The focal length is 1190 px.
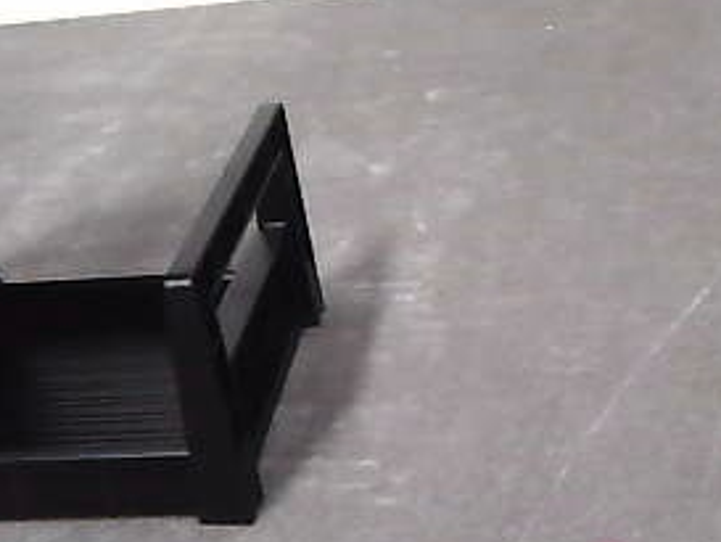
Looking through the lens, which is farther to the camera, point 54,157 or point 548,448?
point 54,157

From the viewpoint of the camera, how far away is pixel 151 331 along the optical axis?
1.401 feet

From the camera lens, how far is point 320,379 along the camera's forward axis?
0.39 metres

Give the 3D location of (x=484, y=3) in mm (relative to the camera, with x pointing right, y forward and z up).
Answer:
(73, 717, 156)

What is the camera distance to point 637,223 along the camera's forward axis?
45.1 centimetres

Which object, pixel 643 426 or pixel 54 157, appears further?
pixel 54 157

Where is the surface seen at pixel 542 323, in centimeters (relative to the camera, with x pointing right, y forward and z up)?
(6.1, 39.8, -1.8)

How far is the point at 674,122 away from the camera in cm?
52.8

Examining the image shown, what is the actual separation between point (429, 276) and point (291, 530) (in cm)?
14.2

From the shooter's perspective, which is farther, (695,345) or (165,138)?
(165,138)

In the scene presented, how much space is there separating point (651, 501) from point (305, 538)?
0.10 m

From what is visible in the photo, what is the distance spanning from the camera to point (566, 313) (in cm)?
40.3

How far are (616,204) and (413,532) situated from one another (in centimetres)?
19.8

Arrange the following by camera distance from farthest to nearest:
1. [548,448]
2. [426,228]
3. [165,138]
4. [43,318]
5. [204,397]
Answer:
[165,138] → [426,228] → [43,318] → [548,448] → [204,397]

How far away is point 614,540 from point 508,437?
0.178 ft

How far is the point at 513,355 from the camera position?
385 mm

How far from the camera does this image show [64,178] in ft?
1.90

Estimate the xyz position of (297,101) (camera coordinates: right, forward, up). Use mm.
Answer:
(-32, 625, 86)

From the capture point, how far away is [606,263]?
42.8 cm

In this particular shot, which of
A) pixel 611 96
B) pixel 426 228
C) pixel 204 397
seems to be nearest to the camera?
pixel 204 397

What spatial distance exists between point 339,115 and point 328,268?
15.8cm

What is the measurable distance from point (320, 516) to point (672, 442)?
0.334 ft

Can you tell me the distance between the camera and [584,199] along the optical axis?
47.6 cm
